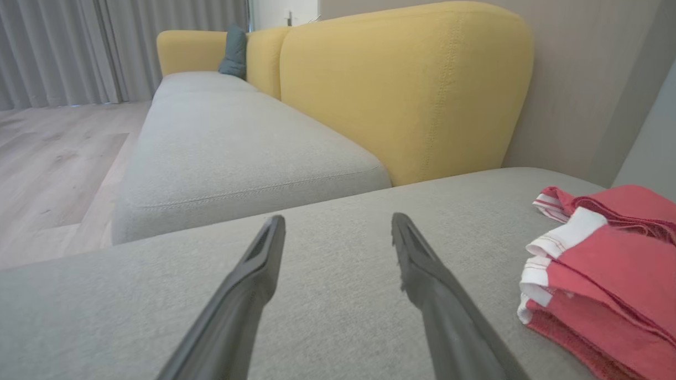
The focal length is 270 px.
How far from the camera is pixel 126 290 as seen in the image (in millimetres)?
224

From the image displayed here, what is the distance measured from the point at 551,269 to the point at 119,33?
12.510 feet

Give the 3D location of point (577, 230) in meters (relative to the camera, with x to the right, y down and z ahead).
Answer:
(0.190, 0.032, 0.208)

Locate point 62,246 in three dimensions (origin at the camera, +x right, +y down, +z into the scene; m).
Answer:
(-0.870, 0.179, 0.804)

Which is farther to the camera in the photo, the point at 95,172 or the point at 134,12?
the point at 134,12

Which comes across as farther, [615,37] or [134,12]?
[134,12]

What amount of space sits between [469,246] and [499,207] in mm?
127

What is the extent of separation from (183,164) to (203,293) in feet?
1.226

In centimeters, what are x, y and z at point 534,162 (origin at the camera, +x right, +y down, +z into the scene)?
(50.0, -7.1, 68.2)

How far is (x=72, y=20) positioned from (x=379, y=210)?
368.9 centimetres

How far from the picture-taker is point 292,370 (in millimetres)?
167

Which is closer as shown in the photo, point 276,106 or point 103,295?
point 103,295

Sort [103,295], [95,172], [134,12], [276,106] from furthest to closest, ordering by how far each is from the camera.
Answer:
1. [134,12]
2. [95,172]
3. [276,106]
4. [103,295]

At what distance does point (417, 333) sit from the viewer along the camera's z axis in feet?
0.634

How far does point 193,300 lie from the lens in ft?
0.701

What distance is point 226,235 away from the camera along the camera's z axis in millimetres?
309

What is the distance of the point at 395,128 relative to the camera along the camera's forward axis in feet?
2.169

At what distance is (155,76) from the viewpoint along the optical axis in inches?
116.40

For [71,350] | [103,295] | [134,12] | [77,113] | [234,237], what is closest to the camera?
[71,350]

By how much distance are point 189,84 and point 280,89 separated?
1.807 feet

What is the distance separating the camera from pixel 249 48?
1939 millimetres

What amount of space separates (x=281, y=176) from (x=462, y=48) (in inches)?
16.90

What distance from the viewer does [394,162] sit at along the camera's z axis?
0.683 metres
